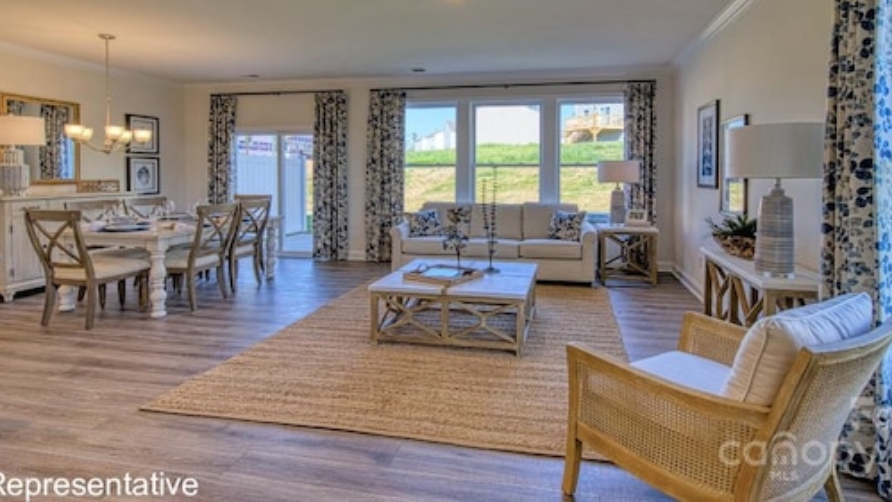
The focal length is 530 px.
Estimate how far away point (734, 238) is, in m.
3.204
